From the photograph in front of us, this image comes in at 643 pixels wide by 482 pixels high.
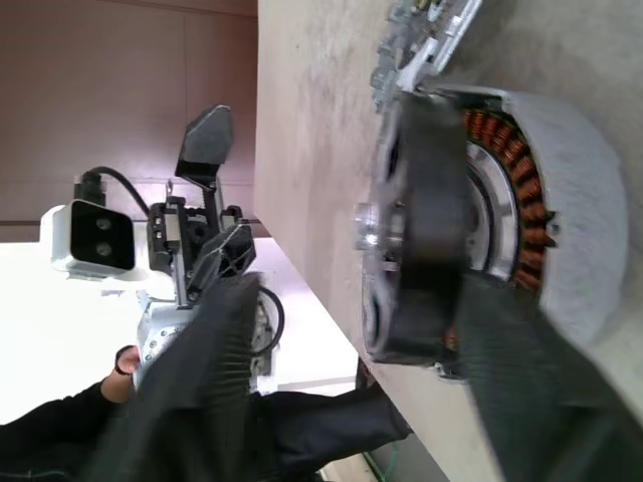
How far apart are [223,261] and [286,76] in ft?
1.022

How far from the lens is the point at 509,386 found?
0.234 ft

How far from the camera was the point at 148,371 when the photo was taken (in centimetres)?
6.9

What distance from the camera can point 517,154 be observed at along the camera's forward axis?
0.353 feet

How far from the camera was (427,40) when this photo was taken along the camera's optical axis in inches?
6.11

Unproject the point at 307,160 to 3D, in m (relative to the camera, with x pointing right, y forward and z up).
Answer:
(-0.010, 0.399, 0.081)

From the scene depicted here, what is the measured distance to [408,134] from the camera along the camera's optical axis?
0.332ft

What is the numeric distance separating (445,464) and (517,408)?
0.480 ft

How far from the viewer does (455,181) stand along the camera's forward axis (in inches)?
3.82

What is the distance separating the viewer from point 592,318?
4.14 inches

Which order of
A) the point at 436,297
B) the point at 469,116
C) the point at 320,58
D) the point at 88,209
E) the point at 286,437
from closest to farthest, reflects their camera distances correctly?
the point at 436,297 → the point at 469,116 → the point at 88,209 → the point at 320,58 → the point at 286,437

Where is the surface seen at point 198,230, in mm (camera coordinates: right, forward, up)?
(-85, 279, 7)

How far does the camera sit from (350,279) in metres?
0.303

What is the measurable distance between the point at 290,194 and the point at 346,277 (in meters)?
0.189

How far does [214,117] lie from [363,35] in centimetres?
11.3

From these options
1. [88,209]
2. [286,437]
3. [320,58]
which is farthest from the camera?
[286,437]

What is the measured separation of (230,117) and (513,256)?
21.2 cm

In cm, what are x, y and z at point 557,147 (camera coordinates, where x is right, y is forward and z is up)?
(6.0, 9.9, 2.4)

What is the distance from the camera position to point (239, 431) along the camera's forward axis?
7.6 cm

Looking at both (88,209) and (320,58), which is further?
(320,58)

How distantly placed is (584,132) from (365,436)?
92.7 centimetres

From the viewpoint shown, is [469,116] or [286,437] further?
[286,437]

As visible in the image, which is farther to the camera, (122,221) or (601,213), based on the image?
(122,221)
